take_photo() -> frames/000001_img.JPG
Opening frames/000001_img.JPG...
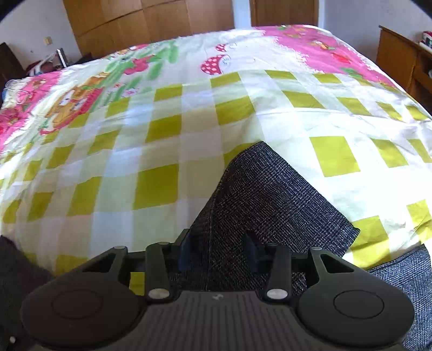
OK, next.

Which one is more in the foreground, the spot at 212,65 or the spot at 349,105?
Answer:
spot at 349,105
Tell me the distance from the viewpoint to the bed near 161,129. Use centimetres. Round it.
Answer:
28
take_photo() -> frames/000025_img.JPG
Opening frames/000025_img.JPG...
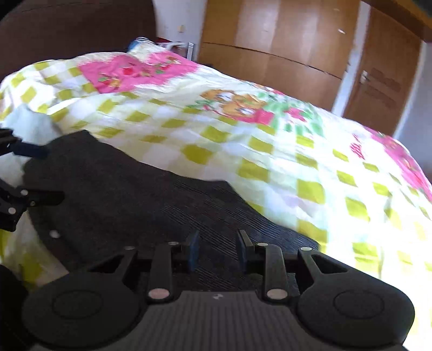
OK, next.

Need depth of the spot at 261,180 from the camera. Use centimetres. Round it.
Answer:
33
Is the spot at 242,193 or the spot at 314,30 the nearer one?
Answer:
spot at 242,193
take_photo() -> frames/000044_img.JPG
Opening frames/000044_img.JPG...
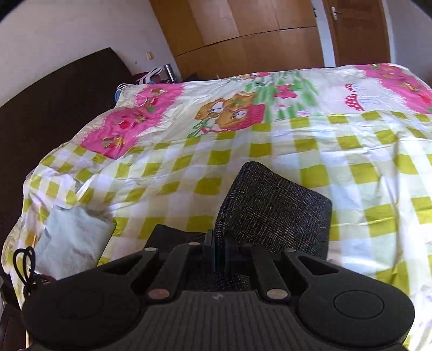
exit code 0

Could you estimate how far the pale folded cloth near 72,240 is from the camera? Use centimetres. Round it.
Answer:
38
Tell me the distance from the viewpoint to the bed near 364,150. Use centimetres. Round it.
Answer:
36
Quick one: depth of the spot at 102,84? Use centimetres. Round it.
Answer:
106
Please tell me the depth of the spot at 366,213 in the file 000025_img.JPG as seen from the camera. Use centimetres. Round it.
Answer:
31
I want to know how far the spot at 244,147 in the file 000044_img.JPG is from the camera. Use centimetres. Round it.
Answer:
50
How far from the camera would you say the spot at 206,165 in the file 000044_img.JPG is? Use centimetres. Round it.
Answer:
50
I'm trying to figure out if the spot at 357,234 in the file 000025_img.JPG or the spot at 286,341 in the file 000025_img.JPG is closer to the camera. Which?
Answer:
spot at 286,341 in the file 000025_img.JPG
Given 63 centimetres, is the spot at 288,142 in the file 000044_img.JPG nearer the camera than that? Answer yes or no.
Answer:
Yes
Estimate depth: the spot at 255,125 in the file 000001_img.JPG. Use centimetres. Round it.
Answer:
24
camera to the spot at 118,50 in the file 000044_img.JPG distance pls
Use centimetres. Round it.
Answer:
124
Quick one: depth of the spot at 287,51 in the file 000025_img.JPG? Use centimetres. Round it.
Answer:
165
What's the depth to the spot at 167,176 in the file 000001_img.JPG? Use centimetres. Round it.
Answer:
23
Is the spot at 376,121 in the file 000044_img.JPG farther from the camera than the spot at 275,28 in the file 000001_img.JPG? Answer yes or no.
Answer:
No
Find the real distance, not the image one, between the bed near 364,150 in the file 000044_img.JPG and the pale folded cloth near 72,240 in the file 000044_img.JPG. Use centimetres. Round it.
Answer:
71
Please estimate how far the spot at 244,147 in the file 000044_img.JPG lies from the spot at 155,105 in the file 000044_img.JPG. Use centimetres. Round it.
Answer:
77
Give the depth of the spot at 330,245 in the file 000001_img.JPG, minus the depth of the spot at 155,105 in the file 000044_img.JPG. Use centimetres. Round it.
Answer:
-88
